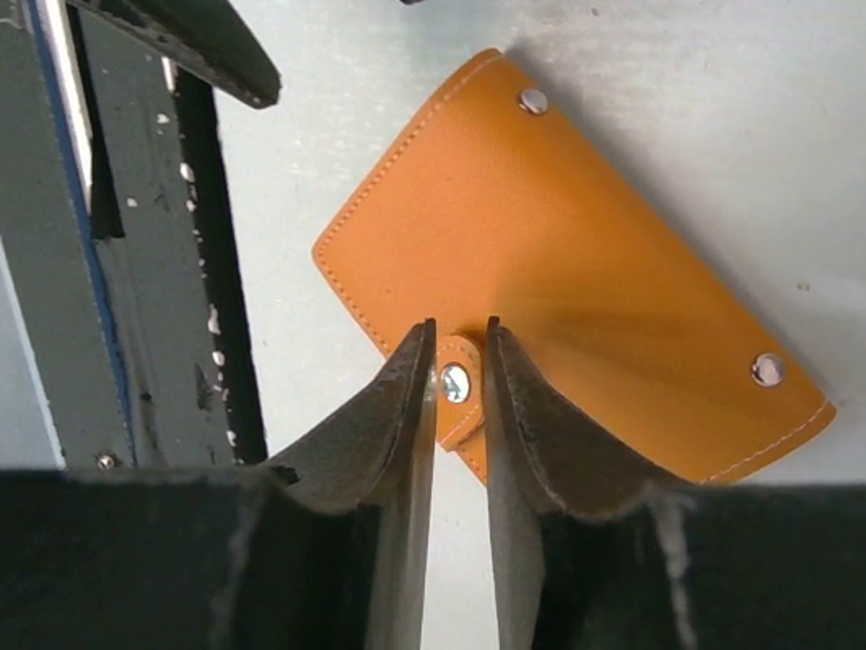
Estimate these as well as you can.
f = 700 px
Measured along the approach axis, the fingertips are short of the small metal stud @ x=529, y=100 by 3.7 centimeters.
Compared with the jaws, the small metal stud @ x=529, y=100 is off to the right.
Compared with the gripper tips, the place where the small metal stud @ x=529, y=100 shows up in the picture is higher.
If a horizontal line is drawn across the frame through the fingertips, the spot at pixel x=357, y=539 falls below it.
